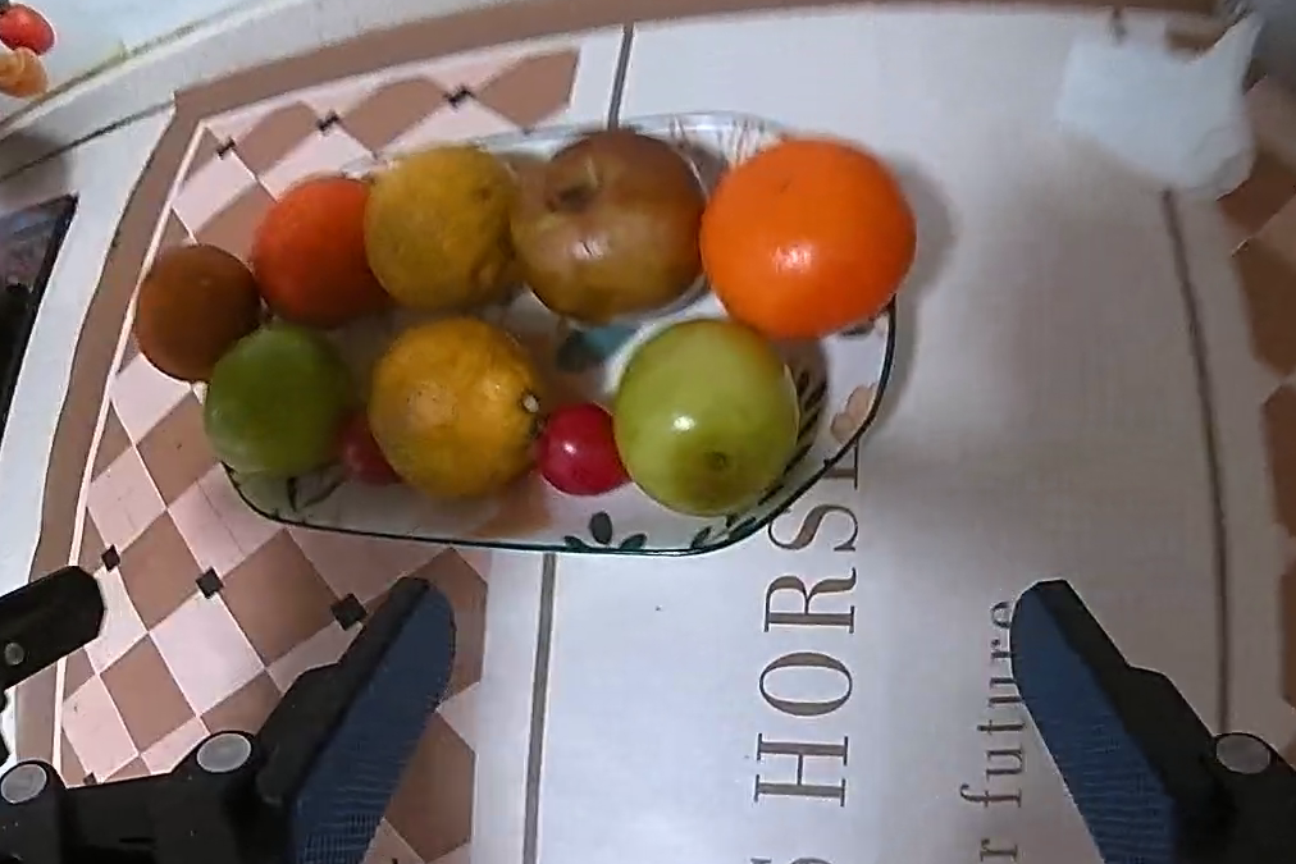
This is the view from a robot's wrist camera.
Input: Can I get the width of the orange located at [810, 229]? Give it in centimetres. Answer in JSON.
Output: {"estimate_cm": 6.0}
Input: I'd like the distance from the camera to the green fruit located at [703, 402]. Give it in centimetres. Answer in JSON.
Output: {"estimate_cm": 20.8}
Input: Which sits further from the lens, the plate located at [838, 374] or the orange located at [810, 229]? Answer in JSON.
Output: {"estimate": "plate"}
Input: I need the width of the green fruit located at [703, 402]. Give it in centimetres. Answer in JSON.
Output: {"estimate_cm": 5.0}
